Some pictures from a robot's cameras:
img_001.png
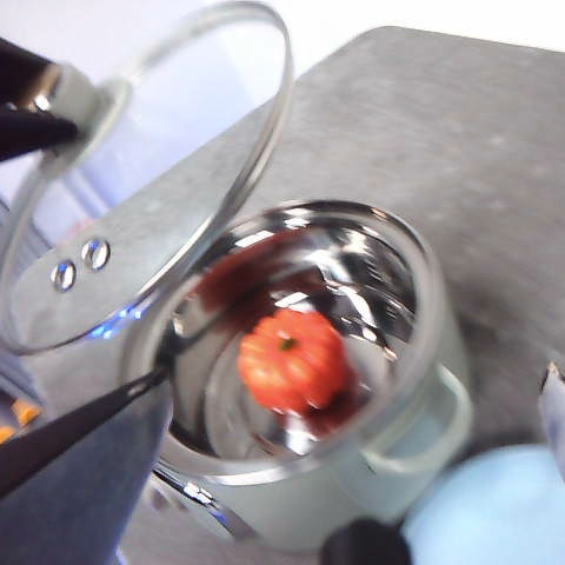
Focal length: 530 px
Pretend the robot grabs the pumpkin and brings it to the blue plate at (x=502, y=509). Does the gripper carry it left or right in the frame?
right

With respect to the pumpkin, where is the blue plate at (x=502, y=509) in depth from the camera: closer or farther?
closer

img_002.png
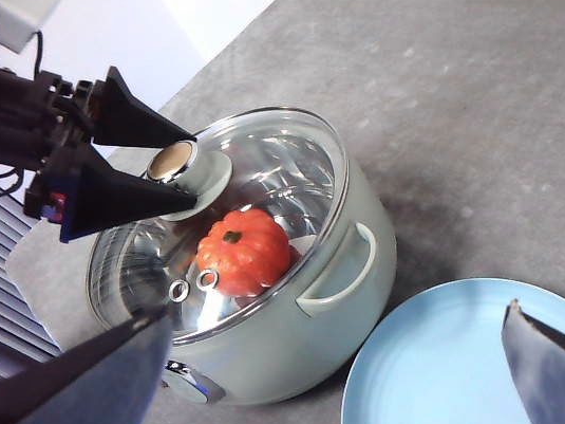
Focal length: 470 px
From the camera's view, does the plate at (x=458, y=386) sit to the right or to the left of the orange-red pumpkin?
right

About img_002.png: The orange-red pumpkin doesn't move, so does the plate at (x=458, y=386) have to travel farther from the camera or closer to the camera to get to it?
farther

